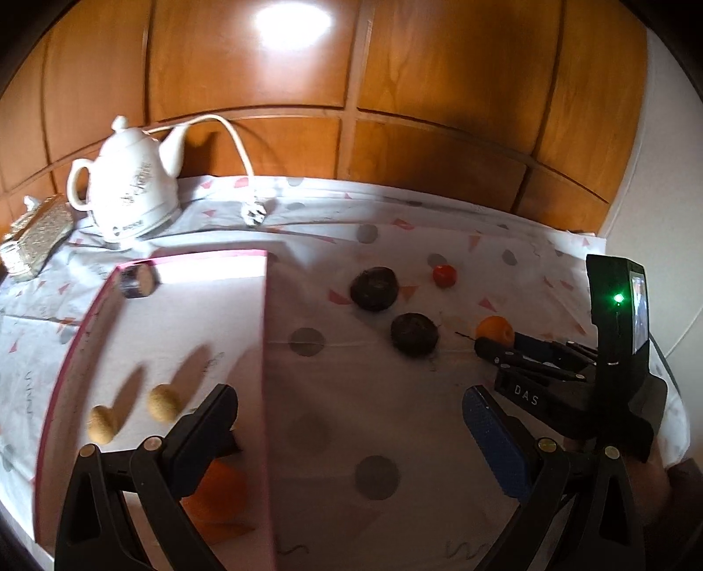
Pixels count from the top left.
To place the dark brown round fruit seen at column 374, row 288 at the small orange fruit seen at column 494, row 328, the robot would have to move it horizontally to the right in the image.
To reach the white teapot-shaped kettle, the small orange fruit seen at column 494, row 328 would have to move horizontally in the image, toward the left.
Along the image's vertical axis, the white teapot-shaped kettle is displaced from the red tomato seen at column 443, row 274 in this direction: up.
